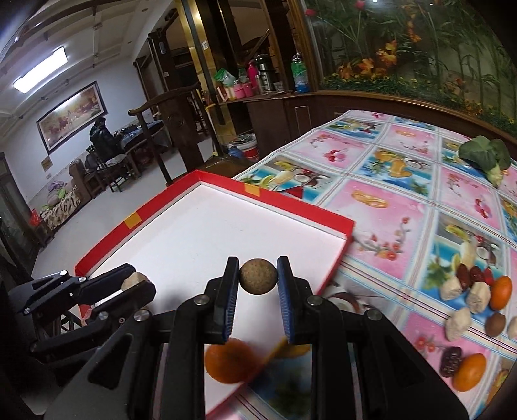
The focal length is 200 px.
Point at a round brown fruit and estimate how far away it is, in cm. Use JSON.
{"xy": [258, 281], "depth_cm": 10.7}
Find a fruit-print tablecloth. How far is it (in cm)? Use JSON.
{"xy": [403, 206], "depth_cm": 19.9}
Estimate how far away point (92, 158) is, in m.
2.551
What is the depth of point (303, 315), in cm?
7.2
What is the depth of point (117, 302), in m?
0.093
